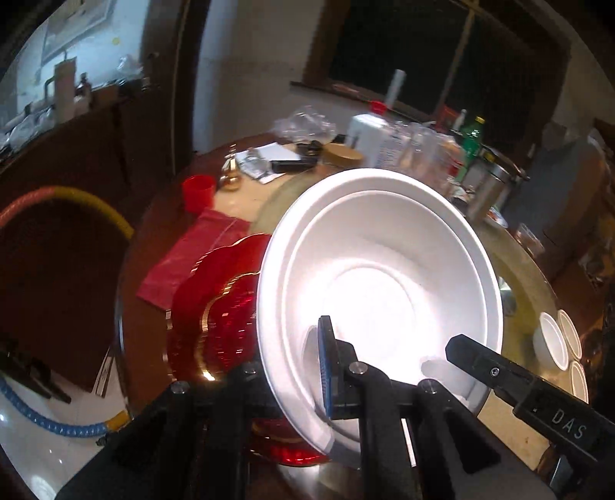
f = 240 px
Which is at less depth: the white bowl located at <380, 277> or the red plate located at <215, 307>? The white bowl
camera distance: pixel <158, 145> less than pixel <122, 389>? (yes/no) No
Is pixel <480, 177> at a shallower depth than pixel <389, 275>? (yes/no) No
Depth order question: does pixel <361, 233> come after pixel <235, 396> going away from the camera? (yes/no) Yes
what's the real distance the red plate located at <215, 307> to the white bowl located at <380, 277>
Give it in cm. No need to be exact. 13 centimeters
Range to pixel <337, 402>? Give it in cm. No need to be exact. 7 centimeters
